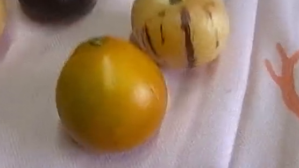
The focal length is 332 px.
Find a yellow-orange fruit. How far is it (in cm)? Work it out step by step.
Position in the image: (111, 93)
Opposite edges: (59, 74), (163, 118)
Size in the image = sqrt((163 - 59)^2 + (118 - 74)^2) = 113 px
Real size: about 3.7 cm
Distance = focal length * real size / size in the image = 332 * 3.7 / 113 = 10.9 cm
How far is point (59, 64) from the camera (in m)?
0.142
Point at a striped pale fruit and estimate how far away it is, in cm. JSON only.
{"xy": [180, 21], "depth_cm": 11.7}
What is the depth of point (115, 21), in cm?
15.6
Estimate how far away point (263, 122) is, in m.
0.125
